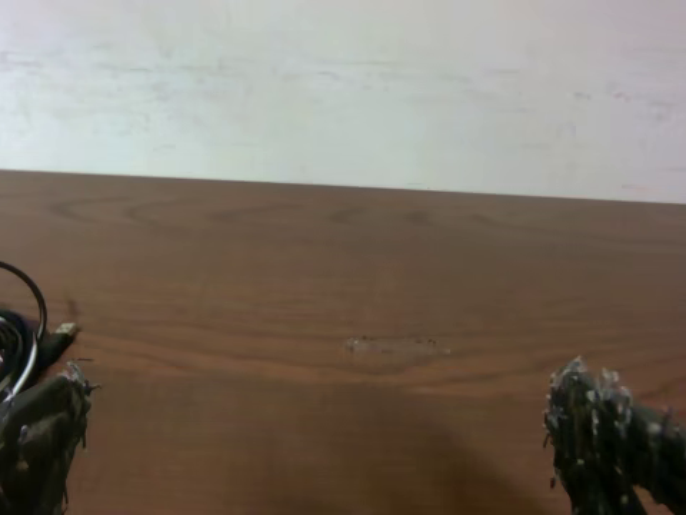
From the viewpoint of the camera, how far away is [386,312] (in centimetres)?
39.3

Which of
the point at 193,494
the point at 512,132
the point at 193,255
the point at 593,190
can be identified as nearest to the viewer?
the point at 193,494

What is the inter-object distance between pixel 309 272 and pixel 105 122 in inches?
14.03

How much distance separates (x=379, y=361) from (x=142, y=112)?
43.8 cm

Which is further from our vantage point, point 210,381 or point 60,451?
point 210,381

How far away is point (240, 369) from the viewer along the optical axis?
12.88 inches

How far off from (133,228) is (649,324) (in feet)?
1.633

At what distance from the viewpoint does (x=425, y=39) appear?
0.523 metres

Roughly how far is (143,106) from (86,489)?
460 mm

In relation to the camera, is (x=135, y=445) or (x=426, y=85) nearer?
(x=135, y=445)

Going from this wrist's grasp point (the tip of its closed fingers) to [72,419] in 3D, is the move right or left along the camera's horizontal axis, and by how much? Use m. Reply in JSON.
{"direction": "left", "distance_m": 0.045}

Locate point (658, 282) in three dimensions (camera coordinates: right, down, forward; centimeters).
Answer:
(29.6, 2.4, 45.8)

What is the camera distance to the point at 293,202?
563 mm

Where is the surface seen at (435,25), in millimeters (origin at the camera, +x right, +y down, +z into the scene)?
(100, -256, 516)

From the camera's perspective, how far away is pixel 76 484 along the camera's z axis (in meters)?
0.245

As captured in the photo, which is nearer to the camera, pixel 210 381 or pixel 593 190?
pixel 210 381

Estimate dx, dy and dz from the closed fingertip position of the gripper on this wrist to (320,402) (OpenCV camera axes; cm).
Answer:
(-0.8, 6.2, 21.3)

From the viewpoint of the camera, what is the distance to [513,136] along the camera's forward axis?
1.902ft

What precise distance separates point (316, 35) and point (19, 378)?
0.442 metres

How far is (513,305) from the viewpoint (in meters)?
0.412

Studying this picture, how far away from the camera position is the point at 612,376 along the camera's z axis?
344 millimetres

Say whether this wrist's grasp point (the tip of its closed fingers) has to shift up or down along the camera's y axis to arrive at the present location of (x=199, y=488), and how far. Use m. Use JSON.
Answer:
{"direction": "down", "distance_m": 0.093}

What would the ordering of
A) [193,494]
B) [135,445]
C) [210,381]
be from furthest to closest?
[210,381], [135,445], [193,494]

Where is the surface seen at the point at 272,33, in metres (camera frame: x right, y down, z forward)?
(-0.081, -0.254, 0.518)

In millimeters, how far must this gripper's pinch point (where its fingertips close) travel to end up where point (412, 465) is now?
203

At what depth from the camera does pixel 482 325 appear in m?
0.386

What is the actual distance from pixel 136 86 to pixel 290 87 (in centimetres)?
19.0
